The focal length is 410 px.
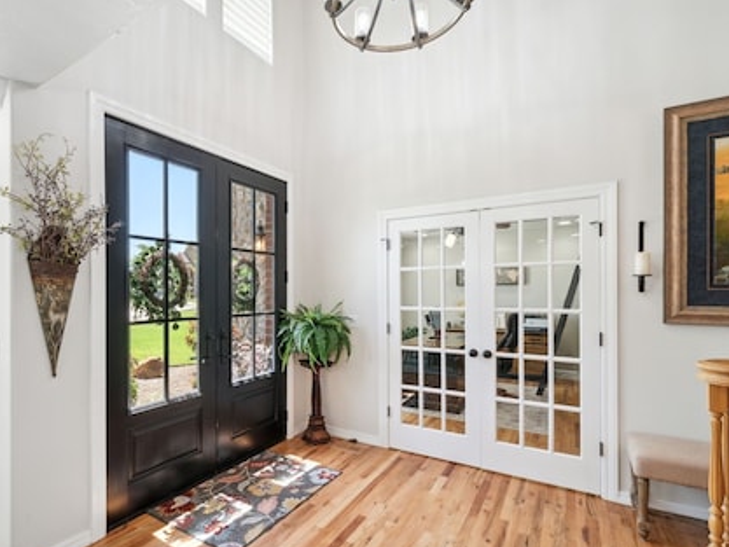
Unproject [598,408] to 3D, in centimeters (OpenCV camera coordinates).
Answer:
(158, 95, 299)

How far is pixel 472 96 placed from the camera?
11.5 feet

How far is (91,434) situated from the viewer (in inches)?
81.5

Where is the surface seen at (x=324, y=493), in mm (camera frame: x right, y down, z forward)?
(-299, 1551, 2747)

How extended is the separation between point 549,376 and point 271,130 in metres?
3.06

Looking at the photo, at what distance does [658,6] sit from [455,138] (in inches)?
55.4

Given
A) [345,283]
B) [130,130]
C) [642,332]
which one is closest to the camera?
[130,130]

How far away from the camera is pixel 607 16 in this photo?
314cm

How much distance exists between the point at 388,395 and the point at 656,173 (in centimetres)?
252

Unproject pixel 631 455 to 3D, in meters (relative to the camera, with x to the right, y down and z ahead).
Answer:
(1.56, 1.10, 2.58)

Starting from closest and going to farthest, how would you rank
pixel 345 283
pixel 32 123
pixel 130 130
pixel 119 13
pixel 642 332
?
1. pixel 119 13
2. pixel 32 123
3. pixel 130 130
4. pixel 642 332
5. pixel 345 283

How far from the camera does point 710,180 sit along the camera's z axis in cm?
282

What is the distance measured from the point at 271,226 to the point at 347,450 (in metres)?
2.13

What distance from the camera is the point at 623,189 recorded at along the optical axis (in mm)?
3014

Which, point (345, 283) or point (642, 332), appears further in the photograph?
point (345, 283)

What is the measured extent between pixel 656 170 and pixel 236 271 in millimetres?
2996

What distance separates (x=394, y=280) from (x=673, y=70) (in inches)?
90.2

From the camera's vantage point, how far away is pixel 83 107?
84.9 inches

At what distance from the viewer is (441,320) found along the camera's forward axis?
3.51 meters

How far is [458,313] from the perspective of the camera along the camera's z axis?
11.3ft

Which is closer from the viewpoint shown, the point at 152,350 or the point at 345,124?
the point at 152,350

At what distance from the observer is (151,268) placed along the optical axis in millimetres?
2498

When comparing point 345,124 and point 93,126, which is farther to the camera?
point 345,124
